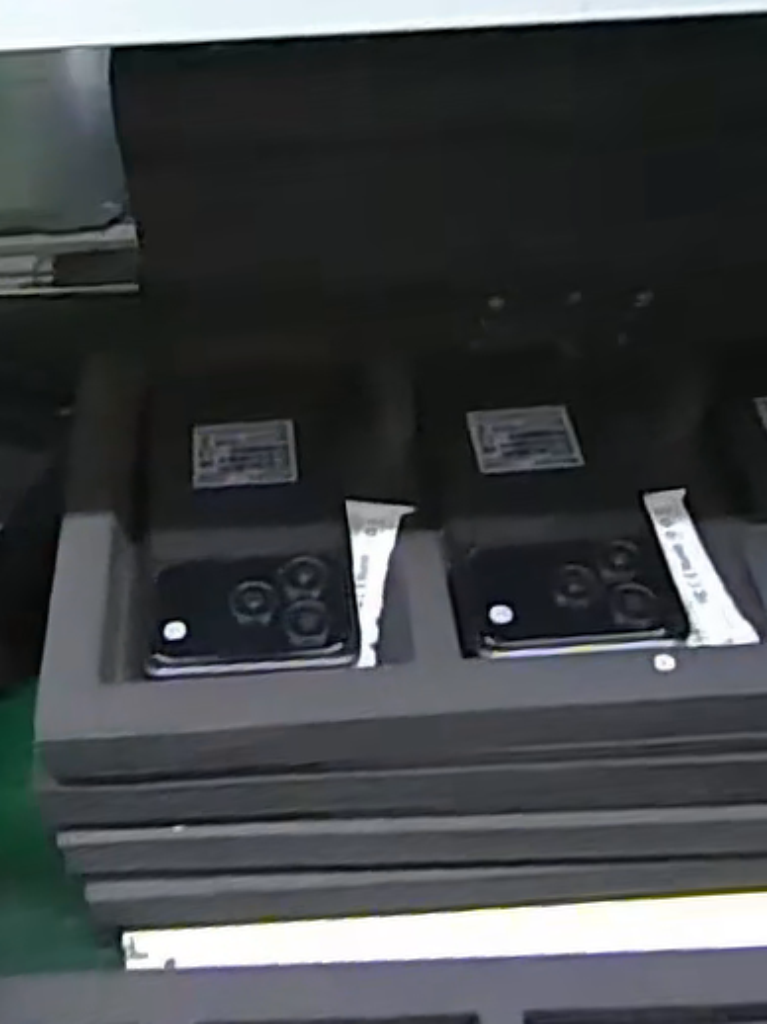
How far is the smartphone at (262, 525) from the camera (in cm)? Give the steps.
Edge pixels: (251, 376), (249, 671)
Real size across the view ≈ 10.9 cm
Size in the image = √((251 − 249)² + (671 − 376)²) = 295 px
Focal length ≈ 1180 px
Distance = focal length × real size ÷ size in the image = 1180 × 10.9 ÷ 295 = 43.6 cm
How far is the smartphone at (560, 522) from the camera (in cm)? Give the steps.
Edge pixels: (560, 355), (560, 651)
Real size across the view ≈ 11.0 cm
Size in the image = 651 − 355 = 296 px
Distance = focal length × real size ÷ size in the image = 1180 × 11.0 ÷ 296 = 43.9 cm
